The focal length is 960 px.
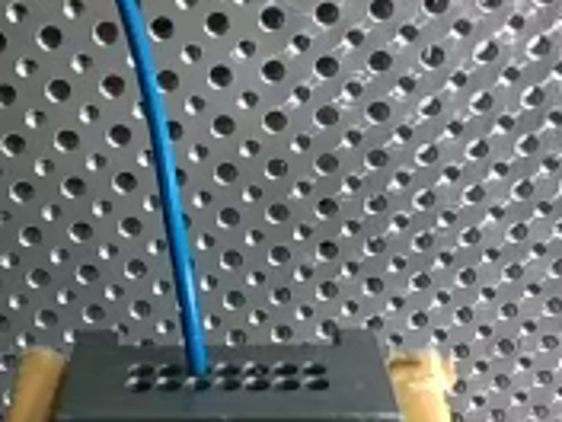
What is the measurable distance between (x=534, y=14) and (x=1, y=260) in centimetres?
22.8

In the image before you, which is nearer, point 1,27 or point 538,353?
point 1,27

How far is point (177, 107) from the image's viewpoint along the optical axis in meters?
0.364

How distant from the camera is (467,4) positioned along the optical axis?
1.194ft

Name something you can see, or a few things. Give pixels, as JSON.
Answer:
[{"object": "blue cable", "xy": [158, 126]}, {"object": "black connector", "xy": [225, 391]}]

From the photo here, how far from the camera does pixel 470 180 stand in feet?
1.306

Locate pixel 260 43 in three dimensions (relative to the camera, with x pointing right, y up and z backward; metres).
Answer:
(-0.008, 0.062, -0.359)

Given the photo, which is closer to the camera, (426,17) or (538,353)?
(426,17)

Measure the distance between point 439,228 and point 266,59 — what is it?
0.105 m

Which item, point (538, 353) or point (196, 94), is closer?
point (196, 94)

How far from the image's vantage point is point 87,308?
402 mm

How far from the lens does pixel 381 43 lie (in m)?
0.366

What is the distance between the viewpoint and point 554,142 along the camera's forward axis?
1.300ft

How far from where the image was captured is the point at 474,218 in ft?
1.335

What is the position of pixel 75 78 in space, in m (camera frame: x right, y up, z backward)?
(-0.076, 0.049, -0.354)

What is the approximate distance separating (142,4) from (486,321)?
0.679ft

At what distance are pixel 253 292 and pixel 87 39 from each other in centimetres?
12.7

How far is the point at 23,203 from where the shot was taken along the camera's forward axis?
1.223 ft
